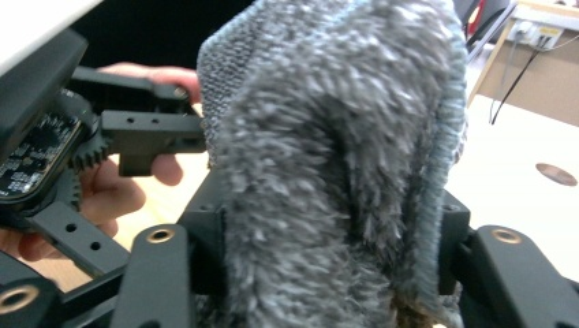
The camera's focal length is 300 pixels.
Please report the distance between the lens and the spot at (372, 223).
Estimated at 67 mm.

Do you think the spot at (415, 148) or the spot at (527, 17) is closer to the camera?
The closer one is the spot at (415, 148).

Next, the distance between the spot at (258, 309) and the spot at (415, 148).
48 mm

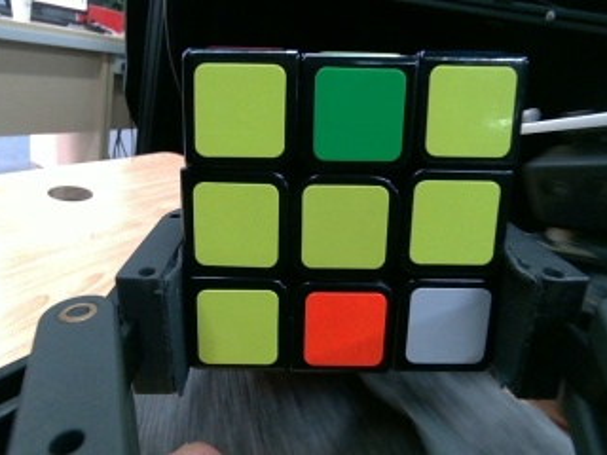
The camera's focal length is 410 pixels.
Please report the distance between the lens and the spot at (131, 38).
Estimated at 1491 mm.

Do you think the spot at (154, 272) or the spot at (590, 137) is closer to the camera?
The closer one is the spot at (154, 272).

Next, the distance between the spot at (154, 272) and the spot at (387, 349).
49 mm

